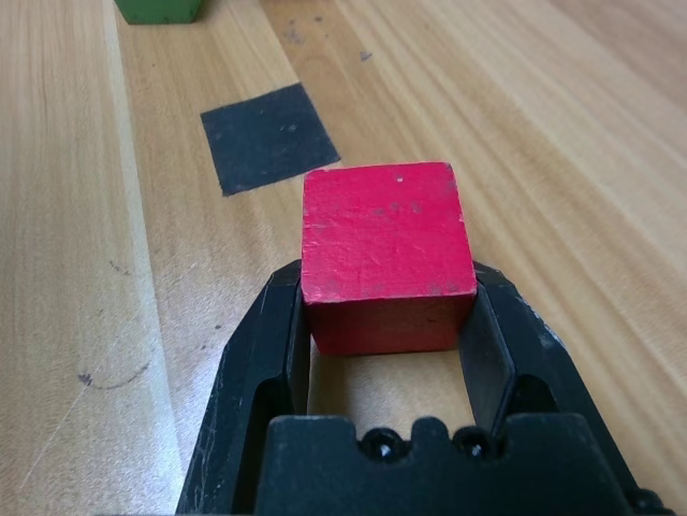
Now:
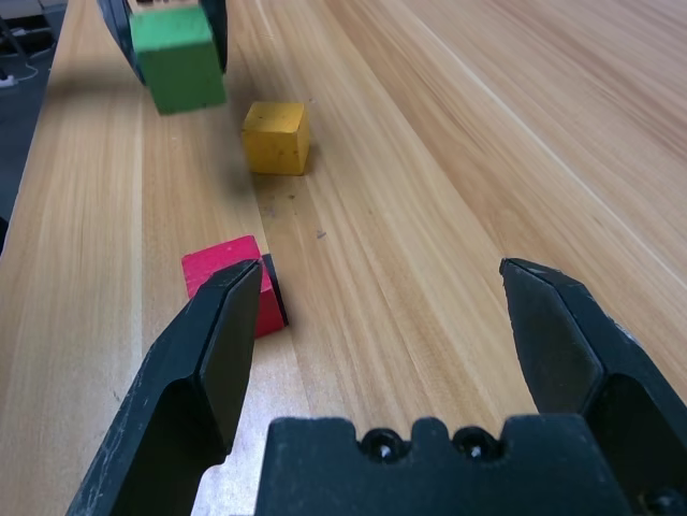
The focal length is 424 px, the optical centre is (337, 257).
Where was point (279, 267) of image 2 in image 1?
[316, 95]
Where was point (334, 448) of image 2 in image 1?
on the gripper
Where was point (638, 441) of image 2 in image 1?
on the gripper
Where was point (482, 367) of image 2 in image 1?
[623, 187]
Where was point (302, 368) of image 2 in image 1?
hidden
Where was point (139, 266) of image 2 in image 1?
[125, 113]
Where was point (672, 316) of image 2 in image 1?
out of view
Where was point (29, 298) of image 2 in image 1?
out of view
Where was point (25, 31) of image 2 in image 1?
out of view
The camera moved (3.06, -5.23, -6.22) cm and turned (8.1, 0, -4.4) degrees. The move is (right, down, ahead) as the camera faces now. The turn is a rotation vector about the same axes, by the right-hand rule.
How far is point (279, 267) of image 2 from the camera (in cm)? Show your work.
Match in image 1: (316, 95)
Lens distortion: small
With the camera's turn undone = (316, 95) rotated by (-8.1, 0, 4.4) degrees = (327, 159)
Parallax in y = 159 − 267 = -108 px
Pixels from centre = 159 − 257 = -98 px
Depth = (focal length × move down − pixels from centre × move ahead) / parallax = (424 × (-5.23) − (-98) × (-6.22)) / (-108) = (-2217.52 − 609.56) / (-108) = -2827.08 / (-108) = 26.2 cm
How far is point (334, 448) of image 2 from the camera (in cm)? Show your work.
Match in image 1: it moves with the camera, so can't triangulate
Depth ≈ 5.9 cm
